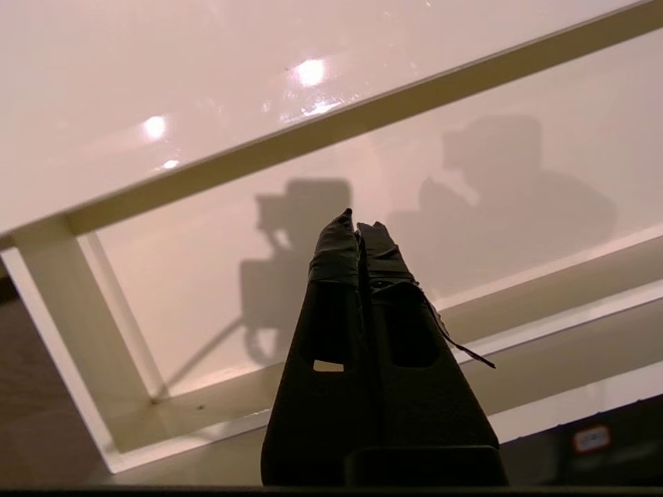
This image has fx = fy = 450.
the surface at x=373, y=114 distance from viewpoint - 30.5 cm
distance from camera to the surface at x=21, y=262 - 23.4 cm
less depth (the surface at x=103, y=415 vs the surface at x=129, y=345) - the surface at x=103, y=415
closest to lens, the surface at x=181, y=270 or the surface at x=584, y=398 - the surface at x=584, y=398
